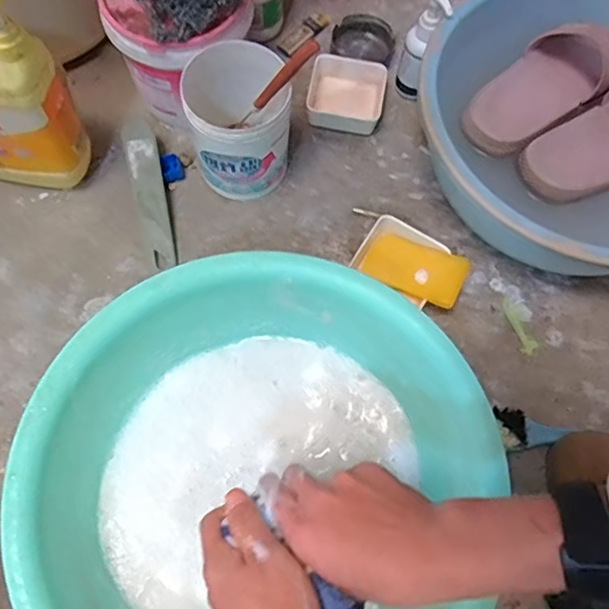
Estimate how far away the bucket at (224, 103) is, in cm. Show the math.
Endpoints: (237, 39), (238, 200)
Actual size ≈ 17.3 cm
Size in pixels = √((238 - 237)² + (200 - 39)²) = 161 px
Focal length ≈ 580 px
Distance = focal length · actual size / size in pixels = 580 · 17.3 / 161 = 62.3 cm
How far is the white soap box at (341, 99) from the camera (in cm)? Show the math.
Endpoints: (308, 88), (384, 103)
Actual size ≈ 9.4 cm
Size in pixels = √((384 - 308)² + (103 - 88)²) = 77 px
Distance = focal length · actual size / size in pixels = 580 · 9.4 / 77 = 70.8 cm
